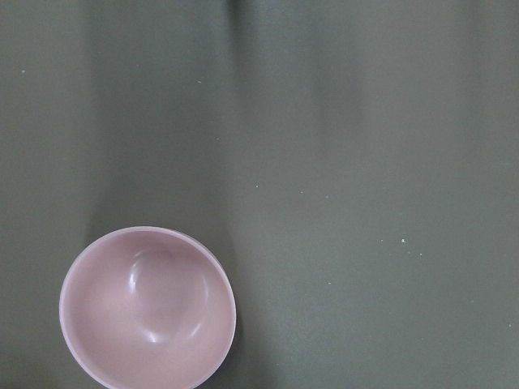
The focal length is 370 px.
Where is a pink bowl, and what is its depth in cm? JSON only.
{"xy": [148, 308], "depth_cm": 33.3}
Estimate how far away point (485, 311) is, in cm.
33.1
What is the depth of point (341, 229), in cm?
32.9
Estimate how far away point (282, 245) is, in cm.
33.2
